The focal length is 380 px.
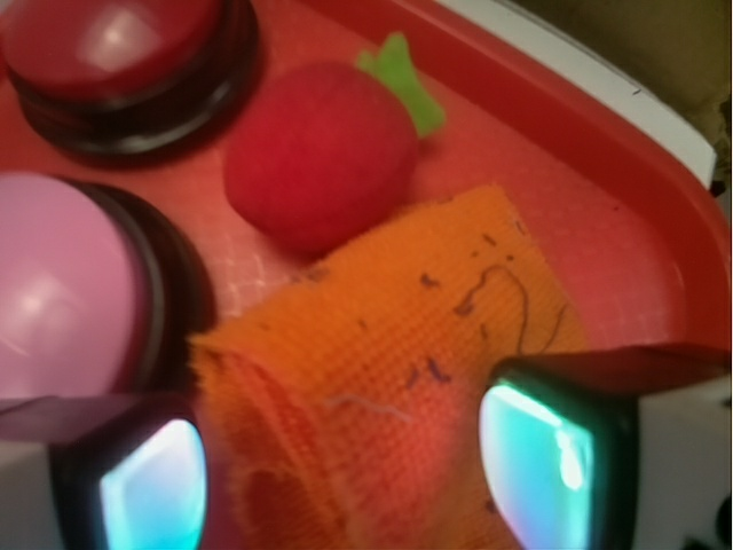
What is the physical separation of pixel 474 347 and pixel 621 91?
0.154 metres

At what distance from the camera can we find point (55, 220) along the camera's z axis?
8.5 centimetres

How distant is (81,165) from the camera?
0.409 ft

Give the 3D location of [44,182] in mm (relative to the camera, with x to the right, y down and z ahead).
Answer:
(-75, -24, 87)

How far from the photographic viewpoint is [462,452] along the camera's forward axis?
0.214 ft

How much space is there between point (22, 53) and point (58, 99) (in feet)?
0.060

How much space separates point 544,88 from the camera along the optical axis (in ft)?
0.404

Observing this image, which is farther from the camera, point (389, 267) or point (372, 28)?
point (372, 28)

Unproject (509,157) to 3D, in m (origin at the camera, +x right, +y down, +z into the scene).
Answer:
(0.058, -0.044, 0.134)

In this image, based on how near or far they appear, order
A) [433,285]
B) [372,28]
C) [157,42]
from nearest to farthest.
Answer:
[433,285] → [157,42] → [372,28]

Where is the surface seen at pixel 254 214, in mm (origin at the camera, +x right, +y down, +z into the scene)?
(-23, -16, 92)

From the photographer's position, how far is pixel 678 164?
0.394 feet

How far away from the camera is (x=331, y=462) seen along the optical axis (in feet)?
0.169

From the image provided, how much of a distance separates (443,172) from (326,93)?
0.190 ft

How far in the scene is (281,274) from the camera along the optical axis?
0.119 m

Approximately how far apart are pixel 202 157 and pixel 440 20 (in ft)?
0.312

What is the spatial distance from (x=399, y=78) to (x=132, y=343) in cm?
9.9

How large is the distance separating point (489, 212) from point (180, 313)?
0.089 m

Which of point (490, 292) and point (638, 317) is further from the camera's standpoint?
point (638, 317)

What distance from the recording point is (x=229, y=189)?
93 millimetres

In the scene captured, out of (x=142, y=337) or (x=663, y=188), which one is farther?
(x=663, y=188)

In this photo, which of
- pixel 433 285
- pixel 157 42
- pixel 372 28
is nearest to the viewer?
pixel 433 285

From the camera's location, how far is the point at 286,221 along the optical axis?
0.090m
